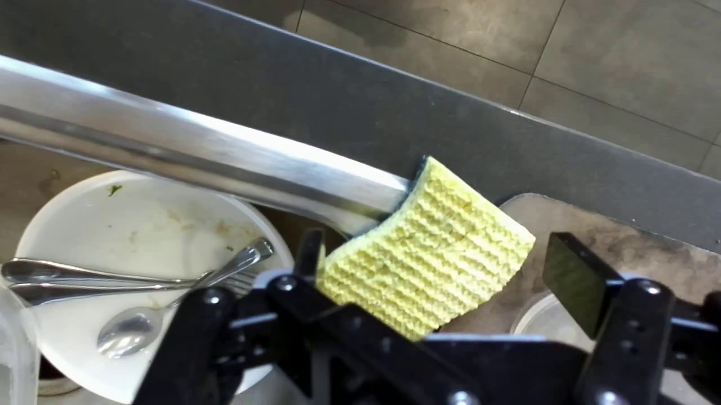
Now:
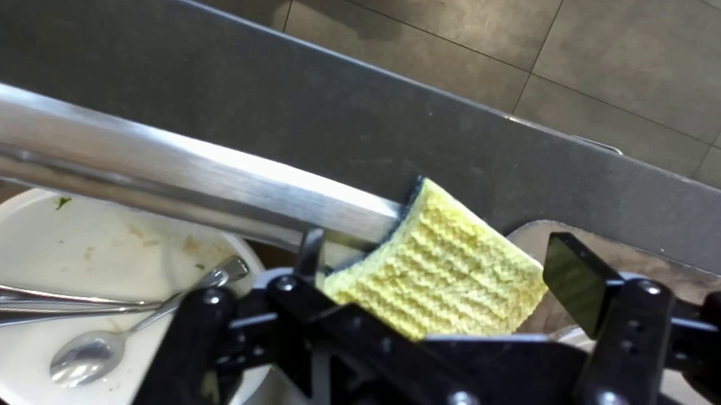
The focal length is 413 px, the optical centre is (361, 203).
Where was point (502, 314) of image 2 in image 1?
[494, 270]
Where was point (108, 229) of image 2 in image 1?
[150, 215]
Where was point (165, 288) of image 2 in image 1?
[199, 268]
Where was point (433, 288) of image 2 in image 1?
[436, 248]
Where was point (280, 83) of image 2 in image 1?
[310, 80]
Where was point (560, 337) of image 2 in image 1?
[546, 295]
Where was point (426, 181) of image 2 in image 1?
[429, 158]
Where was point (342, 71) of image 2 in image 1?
[359, 69]
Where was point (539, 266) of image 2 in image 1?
[525, 229]
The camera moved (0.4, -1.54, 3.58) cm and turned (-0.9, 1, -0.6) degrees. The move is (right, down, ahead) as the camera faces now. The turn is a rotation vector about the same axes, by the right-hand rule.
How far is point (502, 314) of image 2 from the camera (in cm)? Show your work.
Match in image 1: (494, 270)
Lens distortion: small
With the camera's turn undone = (494, 270) rotated by (0.9, -1, 0.6) degrees = (485, 264)
Parallax in y = 264 - 314 = -50 px
Pixels from centre = 264 - 203 = 61 px
Depth = (focal length * move down - pixels from centre * move ahead) / parallax = (413 * (-1.54) - 61 * 3.58) / (-50) = (-636.02 - 218.38) / (-50) = -854.4 / (-50) = 17.1 cm
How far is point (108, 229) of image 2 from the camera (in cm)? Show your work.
Match in image 1: (150, 215)
Lens distortion: small
With the camera's turn undone = (150, 215) rotated by (0.9, -1, 0.6) degrees = (141, 206)
Parallax in x = 141 - 108 = 33 px
Pixels from centre = 141 - 361 = -220 px
Depth = (focal length * move right - pixels from centre * move ahead) / parallax = (413 * 0.4 - (-220) * 3.58) / 33 = (165.2 - (-787.6)) / 33 = 952.8 / 33 = 28.9 cm
